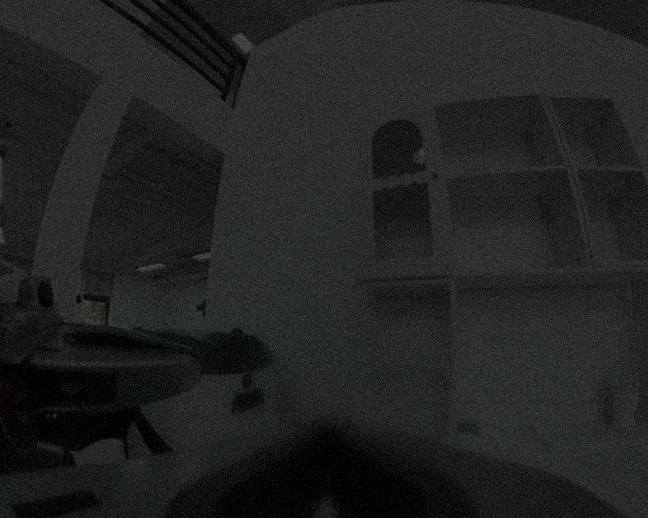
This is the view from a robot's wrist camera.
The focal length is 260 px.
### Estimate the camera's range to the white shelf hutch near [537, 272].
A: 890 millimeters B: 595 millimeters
B: 595 millimeters

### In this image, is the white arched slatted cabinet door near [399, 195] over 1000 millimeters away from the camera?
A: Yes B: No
B: No

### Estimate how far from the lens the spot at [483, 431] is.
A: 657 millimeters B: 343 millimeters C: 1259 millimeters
A: 657 millimeters

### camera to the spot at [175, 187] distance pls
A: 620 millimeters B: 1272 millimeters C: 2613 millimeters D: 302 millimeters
C: 2613 millimeters

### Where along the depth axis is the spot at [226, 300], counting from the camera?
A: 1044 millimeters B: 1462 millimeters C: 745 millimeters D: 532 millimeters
B: 1462 millimeters

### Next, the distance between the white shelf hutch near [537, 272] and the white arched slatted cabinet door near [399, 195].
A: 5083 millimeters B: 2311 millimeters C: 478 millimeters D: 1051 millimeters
C: 478 millimeters

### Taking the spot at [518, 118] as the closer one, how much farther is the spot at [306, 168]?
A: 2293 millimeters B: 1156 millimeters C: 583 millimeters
C: 583 millimeters

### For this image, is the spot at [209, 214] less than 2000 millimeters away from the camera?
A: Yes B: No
B: No

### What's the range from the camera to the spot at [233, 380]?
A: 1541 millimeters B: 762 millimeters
B: 762 millimeters

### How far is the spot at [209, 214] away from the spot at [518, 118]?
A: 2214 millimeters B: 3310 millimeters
B: 3310 millimeters

